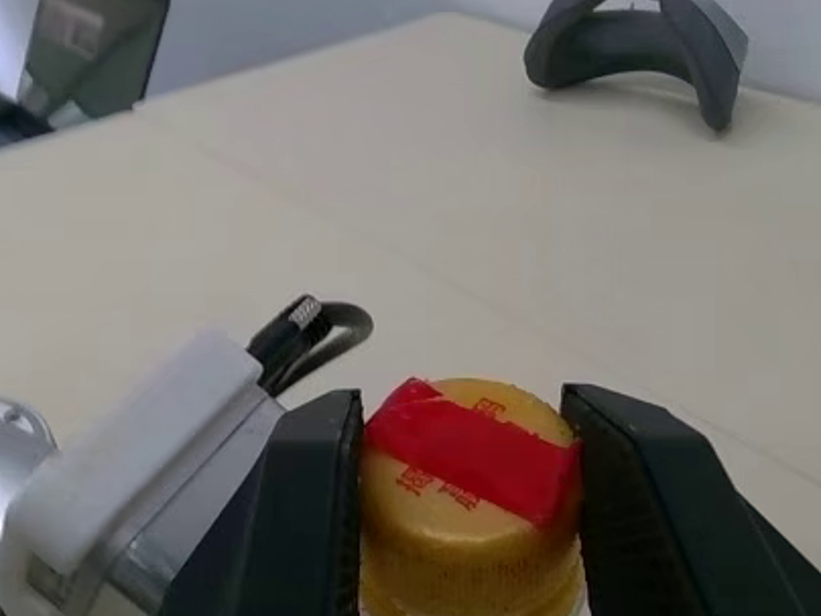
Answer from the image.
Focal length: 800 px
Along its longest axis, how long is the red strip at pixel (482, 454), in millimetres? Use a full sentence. The longest measurement of the red strip at pixel (482, 454) is around 22 mm.
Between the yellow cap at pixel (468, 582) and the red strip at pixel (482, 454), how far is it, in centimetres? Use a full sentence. The distance separating the red strip at pixel (482, 454) and the yellow cap at pixel (468, 582) is roughly 1.4 cm.
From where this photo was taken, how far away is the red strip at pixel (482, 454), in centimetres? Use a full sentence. The camera is separated from the red strip at pixel (482, 454) by 8.7 cm.
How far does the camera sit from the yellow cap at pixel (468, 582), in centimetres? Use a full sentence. The yellow cap at pixel (468, 582) is at a depth of 8.4 cm.
